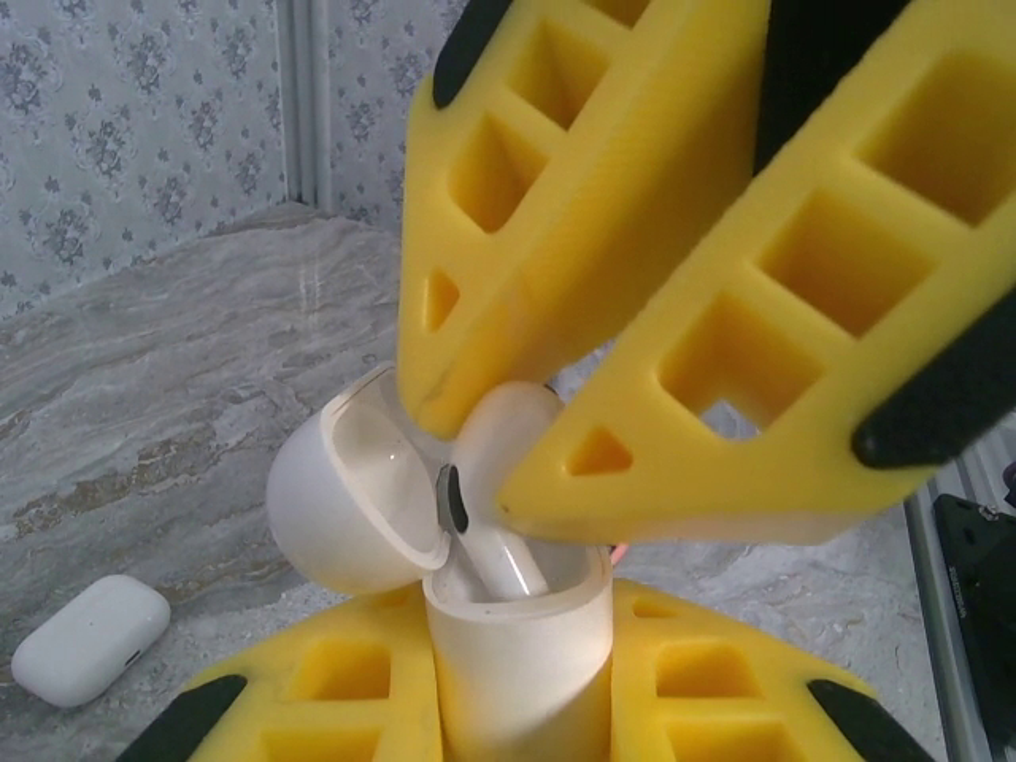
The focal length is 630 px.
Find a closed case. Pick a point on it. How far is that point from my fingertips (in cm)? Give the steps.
Where the fingertips would meet: at (524, 616), depth ≈ 9.3 cm
Closed case: at (88, 640), depth ≈ 28.3 cm
Ahead = object depth - fingertip depth = 28.3 - 9.3 = 19.0 cm
Right of the fingertips ≈ -19.8 cm
Down from the fingertips ≈ 8.4 cm
Straight-line distance = √(ahead² + right² + down²) = √(19.0² + (-19.8)² + 8.4²) = 28.7 cm
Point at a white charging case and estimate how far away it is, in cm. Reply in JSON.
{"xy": [516, 675], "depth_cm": 6.4}
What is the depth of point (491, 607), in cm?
6.6
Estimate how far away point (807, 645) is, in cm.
36.3
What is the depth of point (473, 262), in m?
0.07
